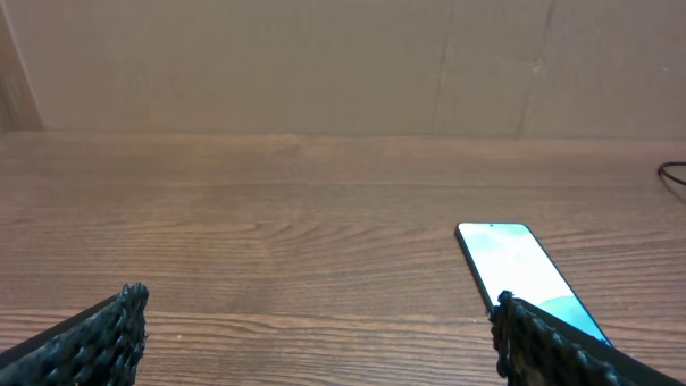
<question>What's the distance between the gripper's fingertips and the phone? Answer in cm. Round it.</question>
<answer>About 30cm</answer>
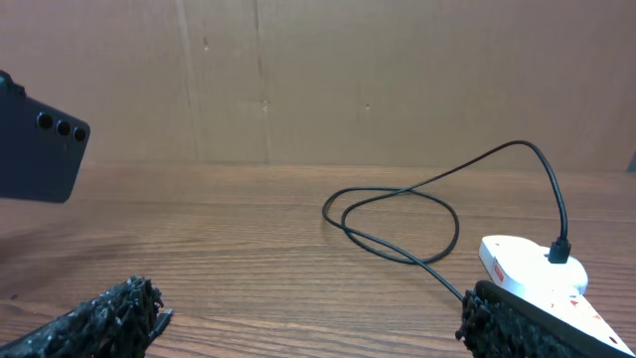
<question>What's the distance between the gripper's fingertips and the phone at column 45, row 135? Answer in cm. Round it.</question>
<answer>About 27cm</answer>
